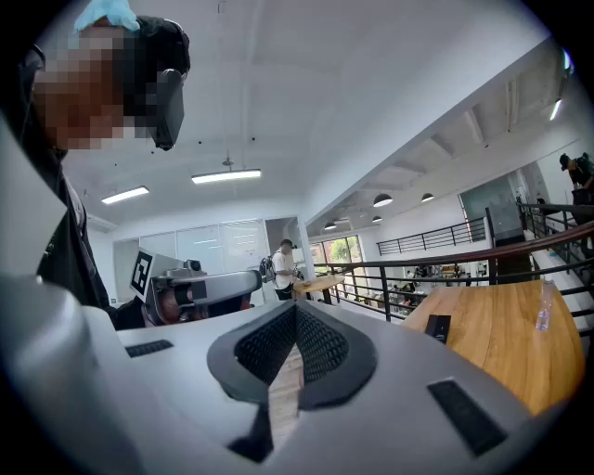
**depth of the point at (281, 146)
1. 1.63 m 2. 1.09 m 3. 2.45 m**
3

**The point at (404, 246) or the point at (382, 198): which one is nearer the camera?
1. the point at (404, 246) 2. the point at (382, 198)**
2

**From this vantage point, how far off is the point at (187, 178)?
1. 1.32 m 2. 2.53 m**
2

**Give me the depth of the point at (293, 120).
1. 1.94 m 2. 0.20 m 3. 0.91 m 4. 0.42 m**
1

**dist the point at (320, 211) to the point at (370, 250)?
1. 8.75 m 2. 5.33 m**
2

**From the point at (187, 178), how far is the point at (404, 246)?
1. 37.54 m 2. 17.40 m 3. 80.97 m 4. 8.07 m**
4

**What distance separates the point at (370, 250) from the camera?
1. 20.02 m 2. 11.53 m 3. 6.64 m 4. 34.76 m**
3

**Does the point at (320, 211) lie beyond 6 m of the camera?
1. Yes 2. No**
2

